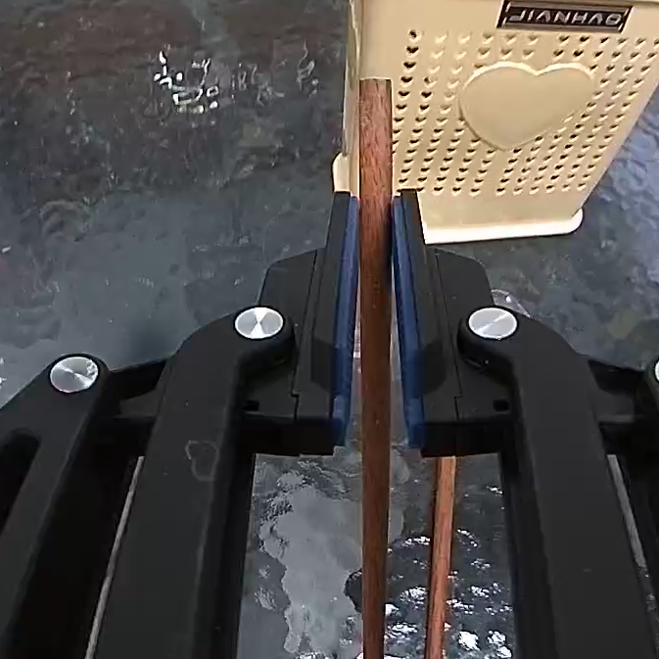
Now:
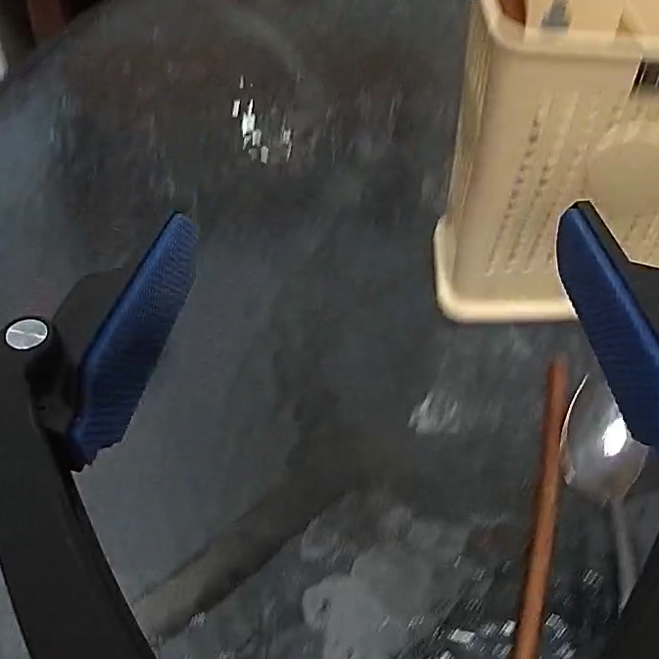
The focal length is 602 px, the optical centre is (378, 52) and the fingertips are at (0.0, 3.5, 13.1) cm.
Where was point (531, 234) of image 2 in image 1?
[416, 166]
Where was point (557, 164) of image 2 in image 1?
[433, 99]
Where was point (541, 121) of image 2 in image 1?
[414, 58]
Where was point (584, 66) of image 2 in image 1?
[449, 3]
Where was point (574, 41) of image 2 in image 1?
out of view
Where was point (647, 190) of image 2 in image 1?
[524, 123]
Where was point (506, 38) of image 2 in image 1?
out of view
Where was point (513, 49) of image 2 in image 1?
out of view
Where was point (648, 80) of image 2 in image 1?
[513, 18]
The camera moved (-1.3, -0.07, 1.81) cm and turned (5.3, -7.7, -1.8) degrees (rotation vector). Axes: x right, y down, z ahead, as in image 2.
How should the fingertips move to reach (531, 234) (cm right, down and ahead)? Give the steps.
Same point in image 1: (416, 166)
Lens distortion: too large to triangulate
Depth by eye ≈ 23.1 cm
Right of the camera ≈ 6.2 cm
Down from the camera ≈ 7.4 cm
From the fingertips = (right, down, depth) − fingertips = (6.2, 7.4, 23.1) − (0.0, 3.5, 13.1) = (6.2, 3.9, 10.0) cm
Between the fingers? no
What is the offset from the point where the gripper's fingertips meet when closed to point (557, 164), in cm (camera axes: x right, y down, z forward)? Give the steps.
Same point in image 1: (433, 99)
Lens distortion: too large to triangulate
Depth by eye ≈ 20.5 cm
Right of the camera ≈ 6.4 cm
Down from the camera ≈ 4.0 cm
From the fingertips = (right, down, depth) − fingertips = (6.4, 4.0, 20.5) − (0.0, 3.5, 13.1) = (6.4, 0.5, 7.4) cm
Between the fingers? no
